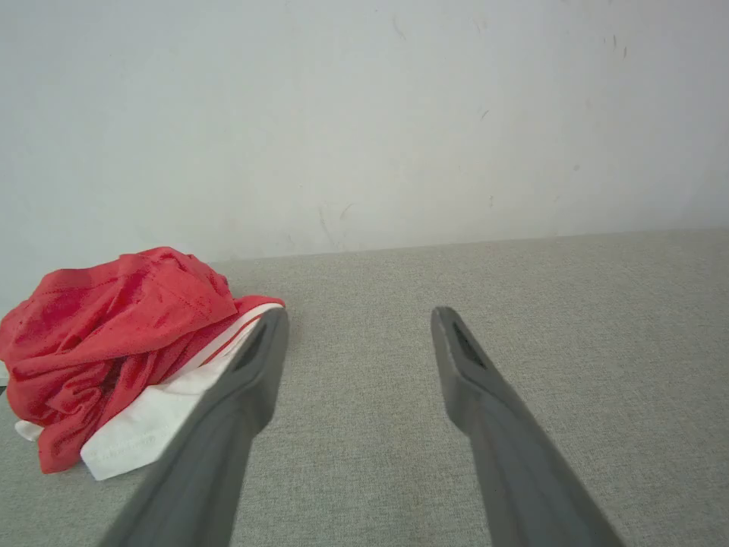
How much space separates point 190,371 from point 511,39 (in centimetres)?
50.9

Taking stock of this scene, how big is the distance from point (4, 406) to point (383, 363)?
0.320m

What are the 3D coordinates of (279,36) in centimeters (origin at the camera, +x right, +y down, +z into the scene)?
(-10.3, -28.6, 44.4)

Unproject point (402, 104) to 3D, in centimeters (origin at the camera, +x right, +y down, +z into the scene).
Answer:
(5.1, -22.6, 49.5)

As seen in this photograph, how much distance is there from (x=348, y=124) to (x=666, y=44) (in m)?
0.434

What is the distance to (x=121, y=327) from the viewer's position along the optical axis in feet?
0.850

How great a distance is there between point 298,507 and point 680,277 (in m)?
0.404

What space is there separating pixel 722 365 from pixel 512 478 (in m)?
0.313

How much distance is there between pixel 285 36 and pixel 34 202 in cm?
44.8

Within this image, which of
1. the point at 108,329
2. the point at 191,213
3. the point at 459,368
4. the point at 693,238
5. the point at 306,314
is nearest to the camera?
the point at 459,368

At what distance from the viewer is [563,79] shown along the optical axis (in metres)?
0.482

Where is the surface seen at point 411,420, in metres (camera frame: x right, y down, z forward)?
(0.030, 0.095, 0.246)

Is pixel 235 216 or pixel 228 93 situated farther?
pixel 235 216

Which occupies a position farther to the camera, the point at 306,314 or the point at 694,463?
the point at 306,314

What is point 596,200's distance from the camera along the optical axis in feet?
1.922

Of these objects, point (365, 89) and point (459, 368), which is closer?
point (459, 368)

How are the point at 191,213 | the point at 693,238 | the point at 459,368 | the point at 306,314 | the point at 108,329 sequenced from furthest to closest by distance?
the point at 191,213 > the point at 693,238 > the point at 306,314 > the point at 108,329 > the point at 459,368

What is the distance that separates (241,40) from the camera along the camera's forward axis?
0.445 meters

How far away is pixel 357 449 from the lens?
234mm

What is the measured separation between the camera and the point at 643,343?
0.936ft

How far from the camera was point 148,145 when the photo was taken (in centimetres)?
51.2

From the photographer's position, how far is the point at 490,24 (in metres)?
0.444

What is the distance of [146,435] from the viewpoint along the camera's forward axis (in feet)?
0.773
